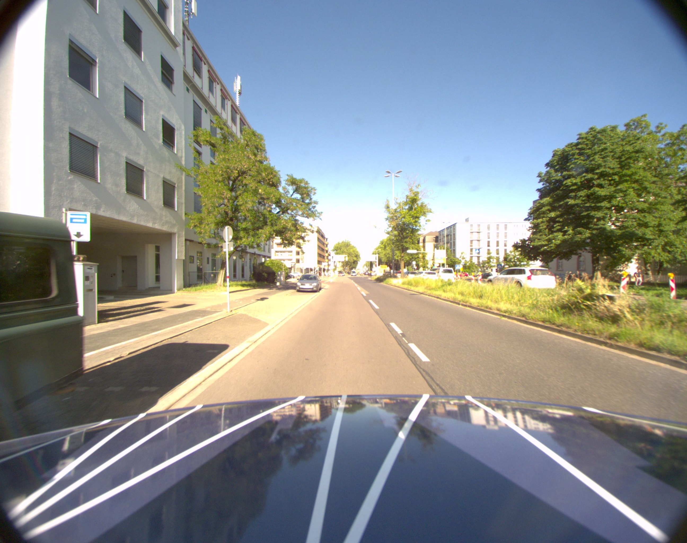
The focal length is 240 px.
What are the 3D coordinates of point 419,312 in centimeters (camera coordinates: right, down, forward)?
(295, 150, 958)

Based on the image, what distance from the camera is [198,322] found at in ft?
25.7

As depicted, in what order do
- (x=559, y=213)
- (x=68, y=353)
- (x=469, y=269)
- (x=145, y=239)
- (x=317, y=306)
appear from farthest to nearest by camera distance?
(x=469, y=269), (x=559, y=213), (x=145, y=239), (x=317, y=306), (x=68, y=353)

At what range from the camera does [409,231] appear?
26.2 metres

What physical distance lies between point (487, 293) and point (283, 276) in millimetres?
21968

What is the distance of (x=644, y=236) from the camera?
73.2 ft

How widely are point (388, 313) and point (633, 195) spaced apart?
3006 centimetres

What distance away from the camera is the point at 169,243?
1571 centimetres

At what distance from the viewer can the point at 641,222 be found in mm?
22086

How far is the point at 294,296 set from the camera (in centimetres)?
1647

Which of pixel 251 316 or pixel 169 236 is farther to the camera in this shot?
pixel 169 236

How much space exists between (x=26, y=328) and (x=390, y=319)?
7753 mm

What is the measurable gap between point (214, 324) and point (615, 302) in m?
10.6

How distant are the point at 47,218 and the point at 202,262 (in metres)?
12.0

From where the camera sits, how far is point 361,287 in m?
25.3

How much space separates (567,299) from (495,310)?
2.09m

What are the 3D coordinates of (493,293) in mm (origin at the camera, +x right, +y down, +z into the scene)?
(6128, 793, 9956)

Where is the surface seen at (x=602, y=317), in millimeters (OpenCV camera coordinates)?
(5548, 926, 5194)

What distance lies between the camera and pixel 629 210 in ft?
90.9

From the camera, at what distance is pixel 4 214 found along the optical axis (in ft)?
27.2

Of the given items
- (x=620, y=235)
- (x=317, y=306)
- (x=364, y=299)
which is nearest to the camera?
(x=317, y=306)

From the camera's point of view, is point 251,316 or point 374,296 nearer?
point 251,316

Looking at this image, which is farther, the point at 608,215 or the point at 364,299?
the point at 608,215
